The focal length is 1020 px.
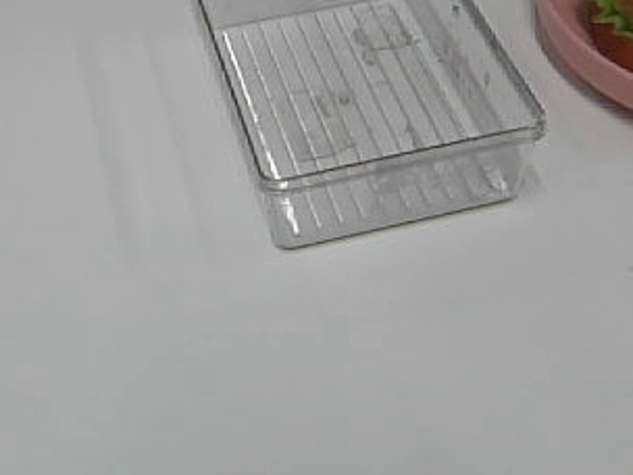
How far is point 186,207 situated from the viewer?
0.492 m

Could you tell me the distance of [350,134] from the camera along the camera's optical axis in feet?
1.723

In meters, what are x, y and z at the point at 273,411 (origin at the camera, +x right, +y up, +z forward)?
(-0.017, -0.071, 0.415)

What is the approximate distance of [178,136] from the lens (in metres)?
0.526

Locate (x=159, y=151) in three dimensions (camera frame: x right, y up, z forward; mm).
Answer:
(-79, 44, 519)

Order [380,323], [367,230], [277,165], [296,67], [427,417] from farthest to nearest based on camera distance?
[296,67]
[277,165]
[367,230]
[380,323]
[427,417]

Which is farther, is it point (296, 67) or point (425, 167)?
point (296, 67)

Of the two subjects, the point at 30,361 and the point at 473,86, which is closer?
the point at 30,361

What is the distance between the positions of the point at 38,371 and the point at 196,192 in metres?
0.120

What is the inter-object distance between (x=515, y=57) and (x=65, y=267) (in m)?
0.268

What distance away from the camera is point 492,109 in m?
0.510

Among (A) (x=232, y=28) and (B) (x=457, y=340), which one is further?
(A) (x=232, y=28)

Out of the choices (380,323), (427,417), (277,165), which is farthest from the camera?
(277,165)

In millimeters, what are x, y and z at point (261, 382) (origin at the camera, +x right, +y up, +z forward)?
(-23, -60, 424)

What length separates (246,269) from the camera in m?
0.466

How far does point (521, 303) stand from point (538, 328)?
0.59 inches

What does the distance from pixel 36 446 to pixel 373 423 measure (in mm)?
134

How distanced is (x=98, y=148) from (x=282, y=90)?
10.2cm

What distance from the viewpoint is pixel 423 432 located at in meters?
0.407

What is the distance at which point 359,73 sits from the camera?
0.558 meters

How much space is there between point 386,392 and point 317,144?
5.99 inches

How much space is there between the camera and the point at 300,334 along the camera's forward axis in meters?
0.441

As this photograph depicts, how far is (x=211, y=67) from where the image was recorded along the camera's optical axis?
56.2cm
